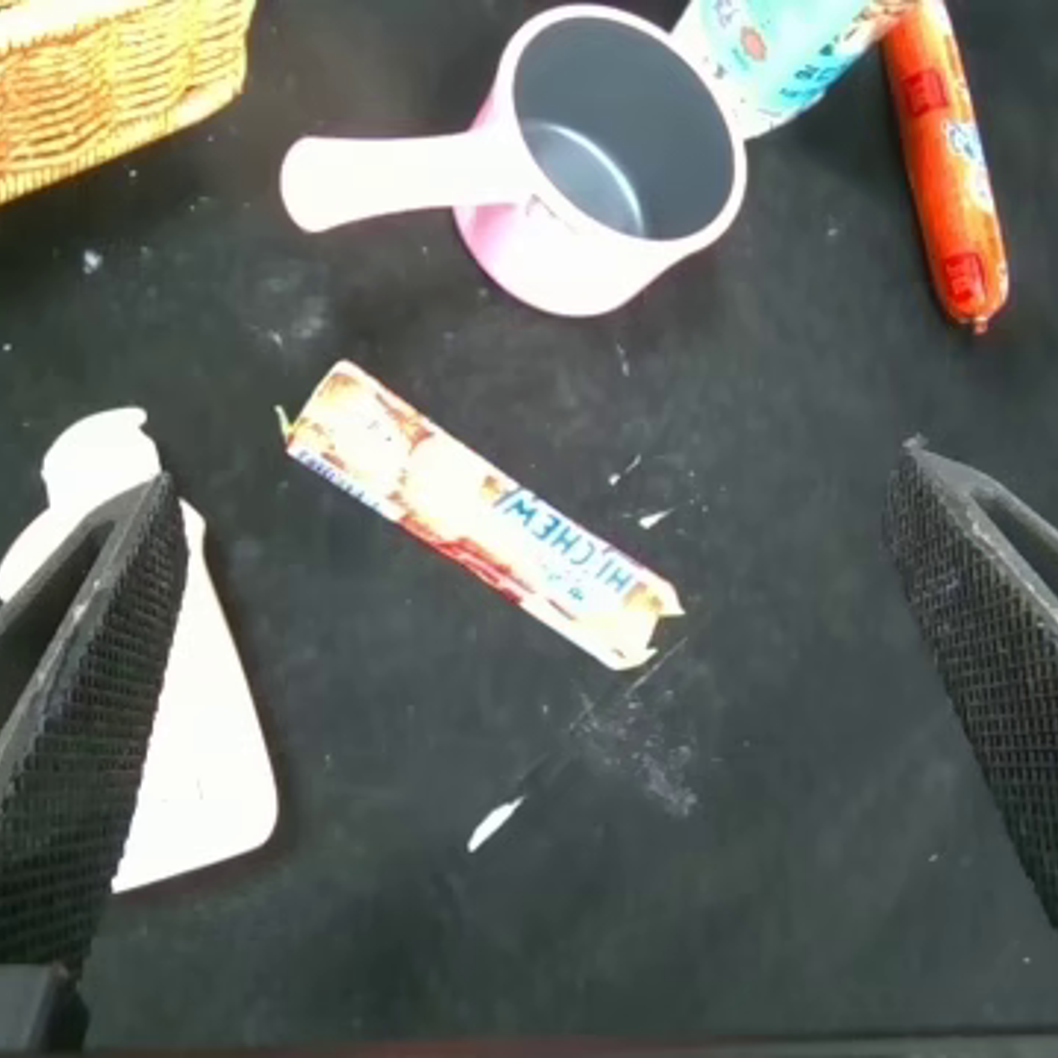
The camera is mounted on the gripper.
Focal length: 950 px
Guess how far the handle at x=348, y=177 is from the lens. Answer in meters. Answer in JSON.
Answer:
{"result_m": 0.241}
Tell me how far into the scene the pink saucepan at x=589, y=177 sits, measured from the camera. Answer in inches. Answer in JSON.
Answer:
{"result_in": 13.6}
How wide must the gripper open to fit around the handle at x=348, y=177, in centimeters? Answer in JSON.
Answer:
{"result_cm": 1.9}
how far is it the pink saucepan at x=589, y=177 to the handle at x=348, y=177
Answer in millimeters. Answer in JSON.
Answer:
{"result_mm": 134}
